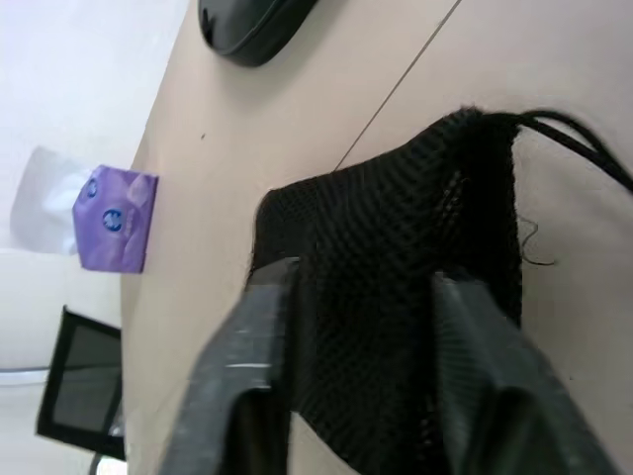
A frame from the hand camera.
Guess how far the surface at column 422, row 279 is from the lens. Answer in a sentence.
Looking through the camera, the surface at column 422, row 279 is about 8.3 centimetres away.
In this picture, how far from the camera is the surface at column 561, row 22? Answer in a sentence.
Seen from the camera, the surface at column 561, row 22 lies at a depth of 11.9 centimetres.
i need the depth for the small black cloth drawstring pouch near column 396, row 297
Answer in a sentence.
Seen from the camera, the small black cloth drawstring pouch near column 396, row 297 lies at a depth of 8.4 centimetres.
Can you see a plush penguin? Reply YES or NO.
NO
